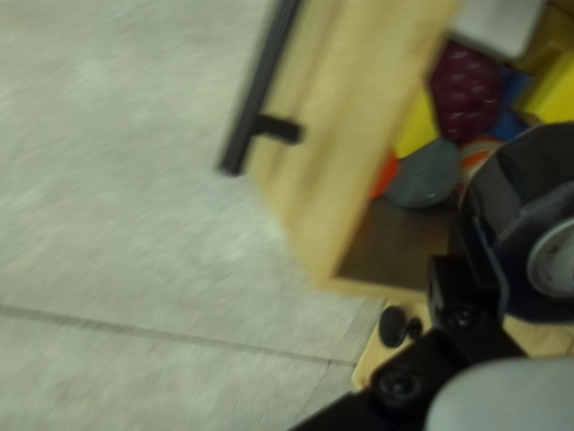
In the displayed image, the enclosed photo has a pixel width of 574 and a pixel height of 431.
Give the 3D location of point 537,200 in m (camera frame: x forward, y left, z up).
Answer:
(0.122, -0.061, 0.004)

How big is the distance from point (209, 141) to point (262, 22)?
0.244 feet

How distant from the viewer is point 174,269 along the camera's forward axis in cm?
35.4

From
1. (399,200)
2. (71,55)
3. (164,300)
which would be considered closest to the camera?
(71,55)

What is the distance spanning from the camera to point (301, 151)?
246 mm

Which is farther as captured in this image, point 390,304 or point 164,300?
point 390,304

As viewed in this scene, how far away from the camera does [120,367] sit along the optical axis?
0.374m

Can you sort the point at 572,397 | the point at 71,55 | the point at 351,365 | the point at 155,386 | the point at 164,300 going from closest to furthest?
the point at 572,397, the point at 71,55, the point at 164,300, the point at 155,386, the point at 351,365

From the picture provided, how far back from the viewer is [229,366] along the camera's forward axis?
1.325 ft

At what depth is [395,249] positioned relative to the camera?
0.832 ft

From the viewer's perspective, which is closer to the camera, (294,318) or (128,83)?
(128,83)

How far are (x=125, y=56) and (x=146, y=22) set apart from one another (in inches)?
0.81

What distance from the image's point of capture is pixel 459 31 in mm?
258

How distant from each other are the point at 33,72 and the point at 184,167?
88 mm

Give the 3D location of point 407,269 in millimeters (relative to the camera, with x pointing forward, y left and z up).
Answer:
(237, -56, -25)

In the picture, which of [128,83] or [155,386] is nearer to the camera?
[128,83]

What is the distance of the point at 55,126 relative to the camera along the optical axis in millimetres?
295

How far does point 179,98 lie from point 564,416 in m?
0.274

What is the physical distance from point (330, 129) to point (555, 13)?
186 mm

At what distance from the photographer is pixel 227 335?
0.391 meters

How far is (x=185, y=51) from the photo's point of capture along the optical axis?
0.296m

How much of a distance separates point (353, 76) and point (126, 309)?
22.5cm

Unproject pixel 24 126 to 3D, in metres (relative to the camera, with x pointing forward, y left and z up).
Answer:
(0.291, 0.133, 0.045)
